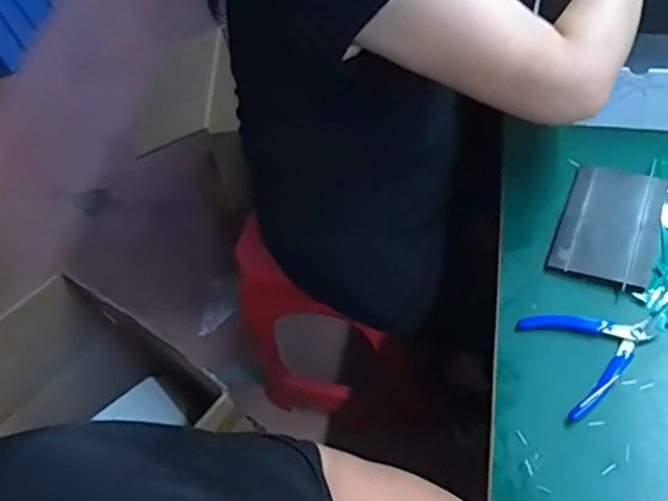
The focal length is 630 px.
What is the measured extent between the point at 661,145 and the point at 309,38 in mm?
418

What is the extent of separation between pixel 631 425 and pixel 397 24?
16.27 inches

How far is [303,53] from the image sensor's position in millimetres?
747

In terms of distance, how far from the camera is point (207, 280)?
153.0cm

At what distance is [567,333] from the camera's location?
22.76 inches

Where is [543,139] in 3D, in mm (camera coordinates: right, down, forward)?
(243, -129, 705)

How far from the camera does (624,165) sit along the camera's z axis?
671mm

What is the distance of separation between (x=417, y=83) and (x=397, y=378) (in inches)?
22.14

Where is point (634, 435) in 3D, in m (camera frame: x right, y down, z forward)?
(0.261, 0.161, 0.509)

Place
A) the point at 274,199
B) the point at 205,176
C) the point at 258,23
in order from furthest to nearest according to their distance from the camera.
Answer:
the point at 205,176 > the point at 274,199 > the point at 258,23

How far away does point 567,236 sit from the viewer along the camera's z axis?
631 mm

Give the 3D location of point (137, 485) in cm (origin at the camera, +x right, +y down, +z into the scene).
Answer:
(-8.1, 9.9, 27.9)

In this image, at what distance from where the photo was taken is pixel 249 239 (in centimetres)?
101.2

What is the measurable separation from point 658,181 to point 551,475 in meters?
0.349

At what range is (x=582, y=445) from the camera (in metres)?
0.516

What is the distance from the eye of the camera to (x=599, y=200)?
64.9 cm

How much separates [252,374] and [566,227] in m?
0.984

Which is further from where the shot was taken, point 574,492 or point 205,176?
point 205,176

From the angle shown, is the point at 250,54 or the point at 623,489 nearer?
the point at 623,489

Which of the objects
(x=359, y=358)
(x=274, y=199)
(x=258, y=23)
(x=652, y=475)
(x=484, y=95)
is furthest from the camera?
(x=359, y=358)

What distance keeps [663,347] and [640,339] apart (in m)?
0.022

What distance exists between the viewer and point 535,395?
55.4 cm

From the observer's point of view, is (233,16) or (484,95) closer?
(484,95)
